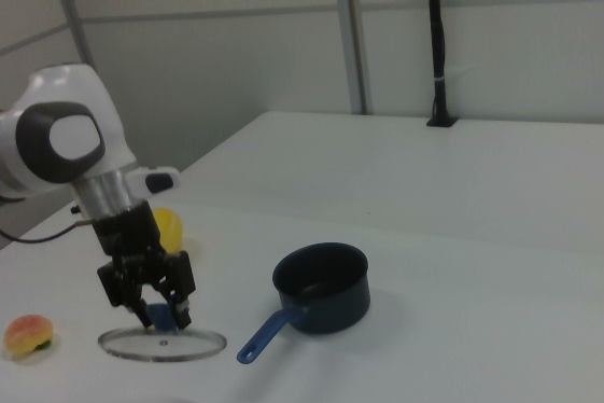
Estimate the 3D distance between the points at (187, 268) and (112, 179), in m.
0.147
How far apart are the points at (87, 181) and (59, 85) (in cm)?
11.4
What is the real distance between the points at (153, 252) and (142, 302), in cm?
9.9
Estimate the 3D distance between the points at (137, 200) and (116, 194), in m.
0.027
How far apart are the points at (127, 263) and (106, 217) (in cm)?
7.5
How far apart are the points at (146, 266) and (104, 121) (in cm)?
19.0
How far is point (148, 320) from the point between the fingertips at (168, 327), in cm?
3.2
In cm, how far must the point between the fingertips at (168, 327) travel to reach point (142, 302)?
5.0
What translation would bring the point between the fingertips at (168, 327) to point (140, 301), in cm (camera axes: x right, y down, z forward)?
-3.9, -3.6, 0.0
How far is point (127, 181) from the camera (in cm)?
80.4
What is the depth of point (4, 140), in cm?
68.8
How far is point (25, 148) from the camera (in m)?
0.684
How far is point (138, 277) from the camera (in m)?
0.867
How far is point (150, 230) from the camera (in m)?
0.839
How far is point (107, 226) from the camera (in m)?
0.815
